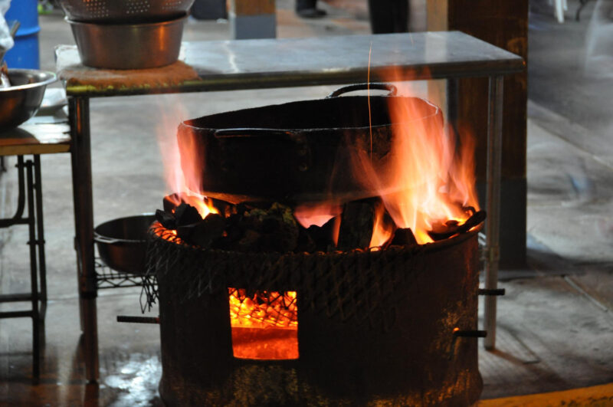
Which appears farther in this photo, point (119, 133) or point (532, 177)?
point (119, 133)

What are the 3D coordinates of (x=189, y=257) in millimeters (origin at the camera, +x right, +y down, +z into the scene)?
(-295, 136, 3943)

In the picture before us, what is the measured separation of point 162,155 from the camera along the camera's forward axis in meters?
10.8

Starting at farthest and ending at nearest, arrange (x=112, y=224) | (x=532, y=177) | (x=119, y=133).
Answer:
(x=119, y=133), (x=532, y=177), (x=112, y=224)

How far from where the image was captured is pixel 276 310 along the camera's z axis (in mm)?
3999

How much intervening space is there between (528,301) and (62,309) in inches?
76.7

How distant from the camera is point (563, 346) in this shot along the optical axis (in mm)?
5728

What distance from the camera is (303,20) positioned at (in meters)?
22.1

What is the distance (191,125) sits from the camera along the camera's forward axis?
4390 mm

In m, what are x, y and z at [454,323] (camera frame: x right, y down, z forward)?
(0.39, 0.32, 4.11)

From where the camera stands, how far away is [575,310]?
20.6 feet

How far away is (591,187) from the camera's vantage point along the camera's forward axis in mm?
9064

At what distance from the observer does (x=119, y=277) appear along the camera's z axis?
5443 millimetres

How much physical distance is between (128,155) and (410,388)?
698 centimetres

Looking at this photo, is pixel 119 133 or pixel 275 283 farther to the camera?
pixel 119 133

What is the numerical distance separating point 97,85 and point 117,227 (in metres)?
1.67

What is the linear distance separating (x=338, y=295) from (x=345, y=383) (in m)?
0.27

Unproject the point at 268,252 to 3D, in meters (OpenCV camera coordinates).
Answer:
(-0.09, 0.12, 3.84)

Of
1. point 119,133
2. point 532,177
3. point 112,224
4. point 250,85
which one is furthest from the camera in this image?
point 119,133

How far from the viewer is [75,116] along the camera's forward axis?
5.07 meters

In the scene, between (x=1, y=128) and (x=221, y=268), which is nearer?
(x=221, y=268)

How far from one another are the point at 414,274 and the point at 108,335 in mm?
2482

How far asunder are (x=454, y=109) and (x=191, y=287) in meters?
3.07
